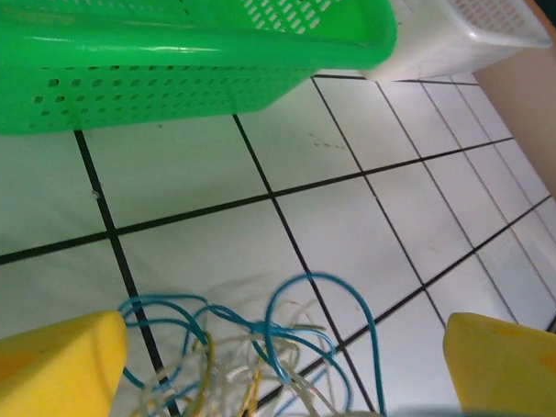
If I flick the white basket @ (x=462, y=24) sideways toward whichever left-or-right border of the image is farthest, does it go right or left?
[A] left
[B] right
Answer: [A] left
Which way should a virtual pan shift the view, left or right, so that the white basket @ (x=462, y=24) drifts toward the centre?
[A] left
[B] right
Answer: [B] right
